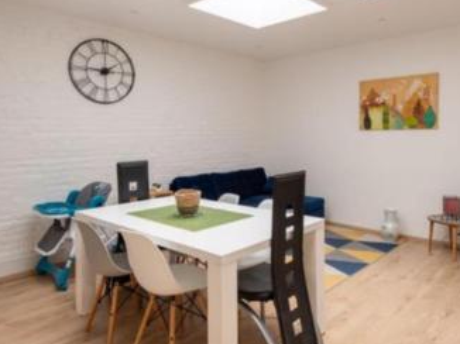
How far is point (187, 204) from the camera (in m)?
2.533
